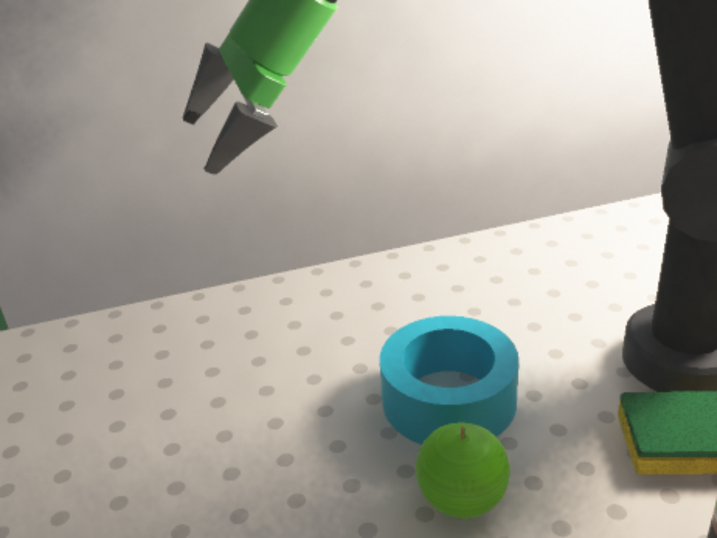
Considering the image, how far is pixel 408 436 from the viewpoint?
632 millimetres

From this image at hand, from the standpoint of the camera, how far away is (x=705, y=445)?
57.3cm

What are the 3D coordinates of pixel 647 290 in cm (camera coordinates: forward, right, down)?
(78.2, 29.3, 2.2)

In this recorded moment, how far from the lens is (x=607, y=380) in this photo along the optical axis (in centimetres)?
67.6

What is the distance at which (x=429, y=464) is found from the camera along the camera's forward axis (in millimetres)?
543

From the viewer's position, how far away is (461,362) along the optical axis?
69.1 centimetres

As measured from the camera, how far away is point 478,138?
1008mm

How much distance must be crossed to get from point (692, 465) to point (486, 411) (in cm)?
15.5

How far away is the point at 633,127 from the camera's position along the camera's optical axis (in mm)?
1066

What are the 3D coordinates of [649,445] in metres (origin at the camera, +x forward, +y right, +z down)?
(0.577, 0.216, 0.132)

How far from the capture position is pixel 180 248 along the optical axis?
0.973 meters
